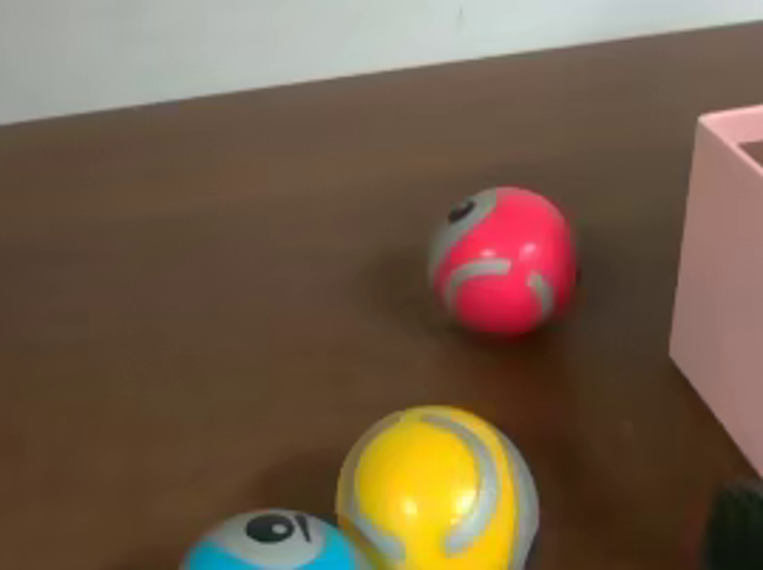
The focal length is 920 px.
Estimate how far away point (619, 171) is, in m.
0.475
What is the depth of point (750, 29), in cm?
60.4
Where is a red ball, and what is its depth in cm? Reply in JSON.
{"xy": [506, 259], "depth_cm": 34.8}
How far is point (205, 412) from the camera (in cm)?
36.3
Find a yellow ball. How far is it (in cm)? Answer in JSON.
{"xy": [435, 480], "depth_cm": 25.0}
